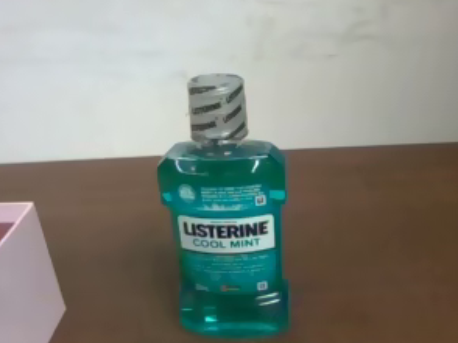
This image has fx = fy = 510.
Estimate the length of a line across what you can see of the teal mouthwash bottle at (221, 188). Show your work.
Real span ≈ 17.5 cm
Edges: (219, 74), (225, 335)
Span in the image = √((225 - 219)² + (335 - 74)²) = 261 px
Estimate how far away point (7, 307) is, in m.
0.297
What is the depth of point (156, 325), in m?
0.364
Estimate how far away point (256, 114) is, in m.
0.618
